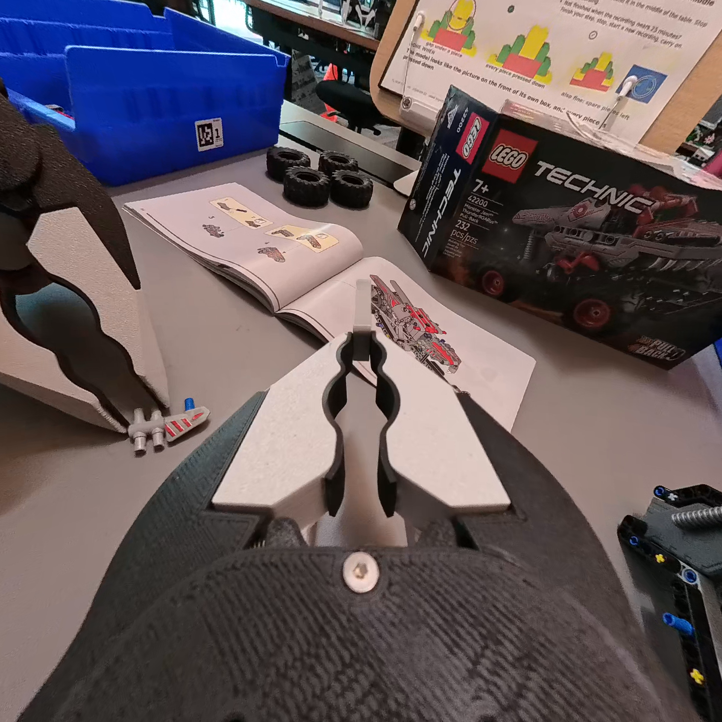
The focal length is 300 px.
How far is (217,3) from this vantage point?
154.24 inches

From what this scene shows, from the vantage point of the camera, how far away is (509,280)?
0.305 m

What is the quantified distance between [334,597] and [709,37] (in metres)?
0.494

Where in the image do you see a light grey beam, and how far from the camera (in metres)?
(362,312), 0.136 metres

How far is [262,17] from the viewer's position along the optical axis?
171.7 cm

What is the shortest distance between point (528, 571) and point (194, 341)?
0.217 m

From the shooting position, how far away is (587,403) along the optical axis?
251 millimetres

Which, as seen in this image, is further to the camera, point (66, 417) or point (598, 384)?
point (598, 384)

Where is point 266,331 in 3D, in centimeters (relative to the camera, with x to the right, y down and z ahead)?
(-7.1, -2.2, 22.7)

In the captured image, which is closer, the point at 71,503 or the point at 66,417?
the point at 71,503

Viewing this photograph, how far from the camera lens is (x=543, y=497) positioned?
65 mm

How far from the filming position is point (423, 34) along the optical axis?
0.346 m

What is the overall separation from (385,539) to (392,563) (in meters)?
0.120

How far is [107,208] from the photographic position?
0.142m

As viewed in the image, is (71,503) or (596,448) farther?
(596,448)

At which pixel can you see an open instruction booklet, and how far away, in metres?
(281,250), 0.262 metres

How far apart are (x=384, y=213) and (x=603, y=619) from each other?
0.424 metres

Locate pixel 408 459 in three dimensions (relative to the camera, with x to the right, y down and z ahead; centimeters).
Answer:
(1.1, 2.4, 7.3)

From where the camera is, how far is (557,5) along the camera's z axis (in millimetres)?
298

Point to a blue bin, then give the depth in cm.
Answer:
(156, 97), 29.0 cm
